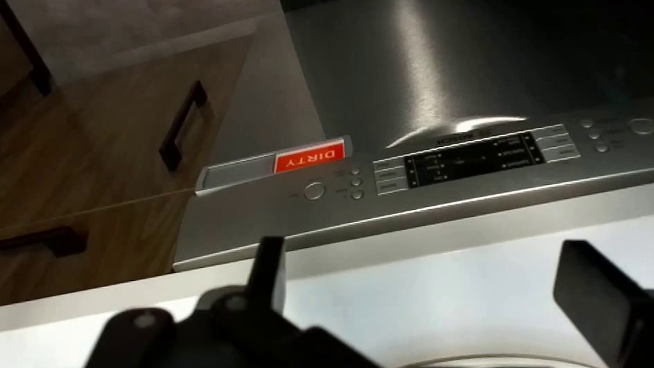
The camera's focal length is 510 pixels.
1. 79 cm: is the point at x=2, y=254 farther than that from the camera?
No.
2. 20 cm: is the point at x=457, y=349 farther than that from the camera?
Yes.
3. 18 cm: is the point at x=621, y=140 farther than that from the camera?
Yes.
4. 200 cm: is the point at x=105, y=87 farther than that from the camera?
No.
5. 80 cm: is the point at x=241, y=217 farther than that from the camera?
No.
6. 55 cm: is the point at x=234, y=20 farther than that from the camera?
Yes.
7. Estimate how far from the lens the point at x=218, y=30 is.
119 cm.
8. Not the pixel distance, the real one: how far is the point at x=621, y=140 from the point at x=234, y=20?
93 cm.
